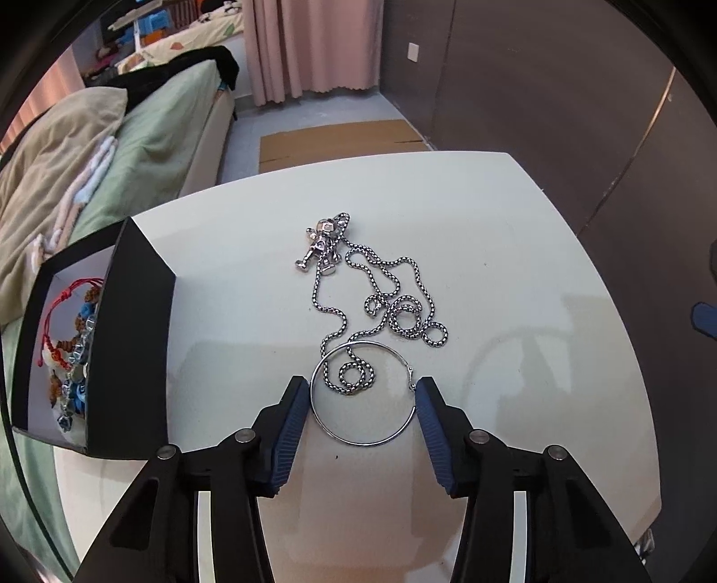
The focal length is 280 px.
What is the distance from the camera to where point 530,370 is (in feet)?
0.420

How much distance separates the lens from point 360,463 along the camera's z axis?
11.0 cm

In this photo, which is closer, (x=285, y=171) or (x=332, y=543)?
(x=332, y=543)

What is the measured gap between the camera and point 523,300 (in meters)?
0.147

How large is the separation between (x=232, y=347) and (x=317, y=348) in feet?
0.150

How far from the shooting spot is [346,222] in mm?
160

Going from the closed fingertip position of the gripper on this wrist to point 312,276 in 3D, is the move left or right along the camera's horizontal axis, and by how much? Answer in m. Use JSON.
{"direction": "left", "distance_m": 0.027}

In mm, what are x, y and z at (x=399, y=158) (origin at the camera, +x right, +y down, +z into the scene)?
(32, -128, 203)

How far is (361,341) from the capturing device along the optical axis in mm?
135

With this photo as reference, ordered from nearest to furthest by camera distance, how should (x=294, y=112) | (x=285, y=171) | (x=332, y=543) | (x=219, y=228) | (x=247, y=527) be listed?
(x=247, y=527), (x=332, y=543), (x=219, y=228), (x=285, y=171), (x=294, y=112)

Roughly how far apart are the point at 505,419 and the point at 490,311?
0.060 m

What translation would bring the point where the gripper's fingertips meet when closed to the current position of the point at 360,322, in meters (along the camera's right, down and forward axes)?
(0.000, -0.029, 0.010)

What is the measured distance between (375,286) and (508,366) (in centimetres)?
8.4

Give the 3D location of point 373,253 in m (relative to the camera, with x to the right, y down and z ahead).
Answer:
(0.007, -0.034, 0.158)

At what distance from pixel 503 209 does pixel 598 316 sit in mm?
107

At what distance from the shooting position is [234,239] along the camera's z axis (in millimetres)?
164

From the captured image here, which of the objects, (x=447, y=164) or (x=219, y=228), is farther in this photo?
(x=447, y=164)

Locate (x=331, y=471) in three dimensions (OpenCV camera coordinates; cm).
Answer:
(-1.3, 7.1, 10.8)

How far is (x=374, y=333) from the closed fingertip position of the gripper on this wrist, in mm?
26

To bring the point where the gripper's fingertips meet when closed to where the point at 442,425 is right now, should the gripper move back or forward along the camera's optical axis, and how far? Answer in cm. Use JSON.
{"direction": "back", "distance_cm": 4.7}

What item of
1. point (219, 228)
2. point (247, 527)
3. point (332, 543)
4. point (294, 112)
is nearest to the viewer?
point (247, 527)

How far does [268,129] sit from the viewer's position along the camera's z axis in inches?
40.68

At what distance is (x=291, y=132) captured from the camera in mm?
1007

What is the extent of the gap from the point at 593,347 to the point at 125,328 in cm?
26.3

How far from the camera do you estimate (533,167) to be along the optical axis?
509mm

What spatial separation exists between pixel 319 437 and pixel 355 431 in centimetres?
1.7

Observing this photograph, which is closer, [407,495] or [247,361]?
[407,495]
